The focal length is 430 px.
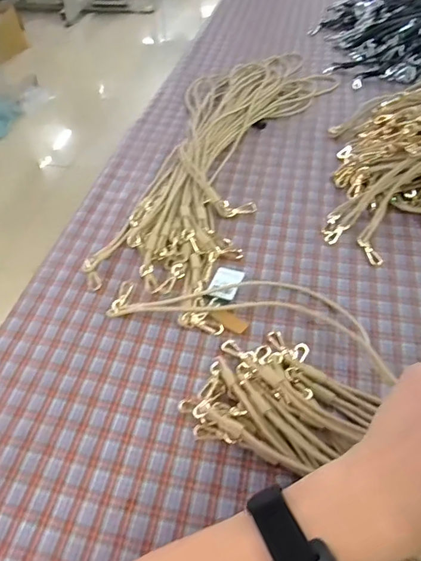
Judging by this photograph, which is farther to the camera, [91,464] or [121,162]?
[121,162]

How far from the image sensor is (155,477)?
0.341 m

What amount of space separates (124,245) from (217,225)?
113 mm

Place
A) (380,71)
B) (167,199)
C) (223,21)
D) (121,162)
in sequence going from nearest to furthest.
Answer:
(167,199) → (121,162) → (380,71) → (223,21)

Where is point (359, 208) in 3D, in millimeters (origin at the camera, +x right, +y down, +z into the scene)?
(178, -87, 513)

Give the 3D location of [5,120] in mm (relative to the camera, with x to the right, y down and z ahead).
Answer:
(-1056, -828, 2204)

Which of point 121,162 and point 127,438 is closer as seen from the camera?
point 127,438

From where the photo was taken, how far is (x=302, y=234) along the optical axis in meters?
0.510

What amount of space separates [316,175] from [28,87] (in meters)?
2.151

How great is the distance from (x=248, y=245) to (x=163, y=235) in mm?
100

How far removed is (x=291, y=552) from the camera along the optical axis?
226 mm

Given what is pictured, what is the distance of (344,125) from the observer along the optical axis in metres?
0.632

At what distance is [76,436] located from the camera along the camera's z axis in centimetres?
36.4

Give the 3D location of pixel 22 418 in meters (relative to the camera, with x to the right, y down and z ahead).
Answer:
(-0.164, 0.121, 0.375)

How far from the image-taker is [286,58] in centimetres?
78.7

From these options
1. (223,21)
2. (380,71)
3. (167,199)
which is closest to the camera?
(167,199)

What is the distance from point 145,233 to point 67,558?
320 millimetres

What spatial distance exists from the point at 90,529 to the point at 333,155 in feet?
1.760

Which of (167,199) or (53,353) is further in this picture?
(167,199)

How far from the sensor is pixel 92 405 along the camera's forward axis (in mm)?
381

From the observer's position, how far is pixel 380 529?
240 millimetres

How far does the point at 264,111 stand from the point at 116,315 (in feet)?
1.353

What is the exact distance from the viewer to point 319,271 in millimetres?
474
